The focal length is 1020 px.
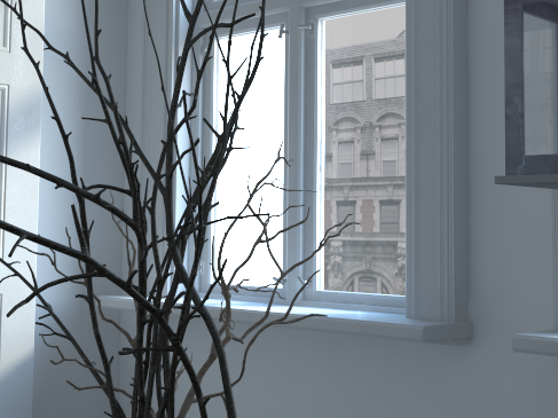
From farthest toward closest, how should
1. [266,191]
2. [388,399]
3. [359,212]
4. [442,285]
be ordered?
1. [266,191]
2. [359,212]
3. [388,399]
4. [442,285]

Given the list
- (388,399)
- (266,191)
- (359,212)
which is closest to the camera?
(388,399)

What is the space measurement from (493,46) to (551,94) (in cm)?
137

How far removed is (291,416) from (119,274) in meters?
1.02

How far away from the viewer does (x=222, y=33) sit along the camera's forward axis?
12.1ft

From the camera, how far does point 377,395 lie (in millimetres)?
3093

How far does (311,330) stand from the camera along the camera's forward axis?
2.99 meters

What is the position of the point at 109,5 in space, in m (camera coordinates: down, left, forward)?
(-0.81, 0.67, 3.96)

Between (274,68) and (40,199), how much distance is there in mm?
998

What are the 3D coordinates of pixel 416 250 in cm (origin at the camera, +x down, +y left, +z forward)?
(12, -39, 292)

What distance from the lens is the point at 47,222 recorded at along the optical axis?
3757mm

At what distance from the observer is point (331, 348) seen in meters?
3.22

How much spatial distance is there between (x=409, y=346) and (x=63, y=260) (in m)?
1.44

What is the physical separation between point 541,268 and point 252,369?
1.15 meters

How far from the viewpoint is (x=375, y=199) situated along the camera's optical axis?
322 centimetres

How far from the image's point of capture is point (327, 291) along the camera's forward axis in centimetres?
333

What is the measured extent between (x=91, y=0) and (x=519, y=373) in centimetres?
218

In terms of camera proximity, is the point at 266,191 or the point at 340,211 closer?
the point at 340,211

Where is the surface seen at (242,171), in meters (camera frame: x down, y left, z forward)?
(-0.14, 0.13, 3.65)

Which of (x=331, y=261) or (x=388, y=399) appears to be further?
(x=331, y=261)

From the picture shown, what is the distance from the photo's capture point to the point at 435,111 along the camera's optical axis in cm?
288

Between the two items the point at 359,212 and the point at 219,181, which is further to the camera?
the point at 219,181

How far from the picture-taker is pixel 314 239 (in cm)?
336
